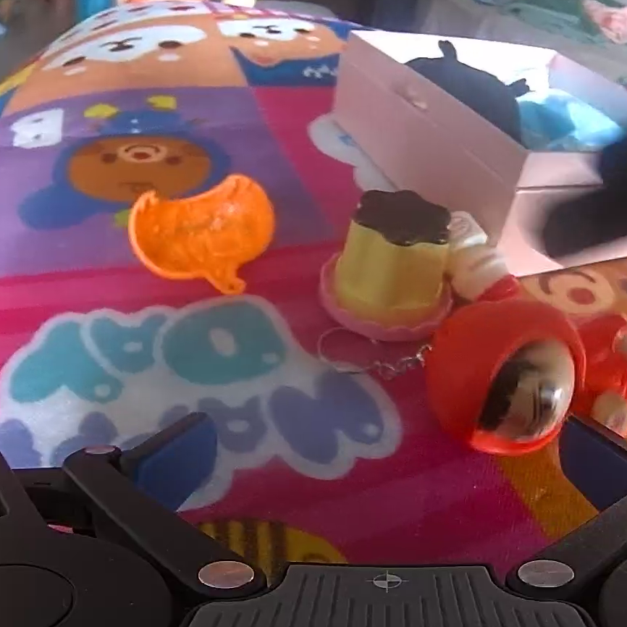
A robot computes the horizontal offset from the orange translucent toy located at (199,231) to the small white-and-red toy located at (473,253) in image pixels, with x increasing rightward. Is that offset negative or positive?
(a) positive
(b) negative
a
If an object sitting exactly at the photo's centre swapped places with the orange translucent toy located at (199,231), which way would that object move, right or left?
(a) left
(b) right
a
Which half of the picture (left or right) would you mask so that the part of the open pink box located at (435,133) stays visible?
(a) left
(b) right
a
